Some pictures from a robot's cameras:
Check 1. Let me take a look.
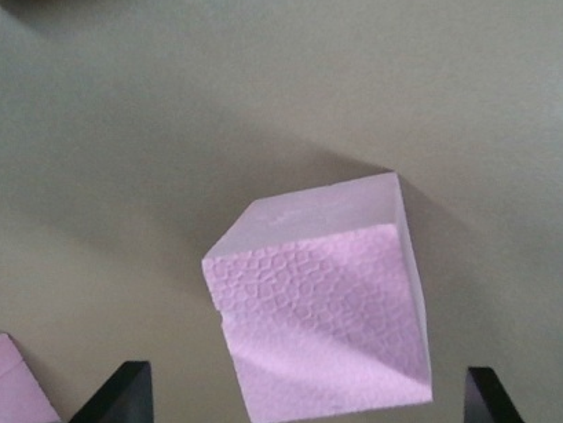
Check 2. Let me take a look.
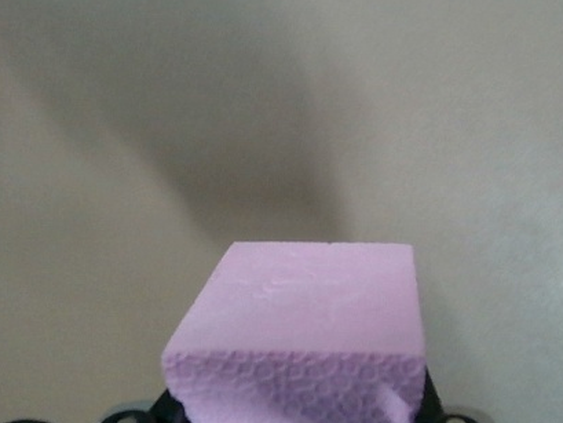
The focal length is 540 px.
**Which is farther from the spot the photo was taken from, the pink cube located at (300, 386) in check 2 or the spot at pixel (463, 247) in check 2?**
The spot at pixel (463, 247) in check 2

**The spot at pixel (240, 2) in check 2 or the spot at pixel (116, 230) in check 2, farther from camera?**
The spot at pixel (116, 230) in check 2

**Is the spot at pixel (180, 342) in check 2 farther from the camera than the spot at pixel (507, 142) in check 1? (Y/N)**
N

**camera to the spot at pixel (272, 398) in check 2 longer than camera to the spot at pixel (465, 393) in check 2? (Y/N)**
N

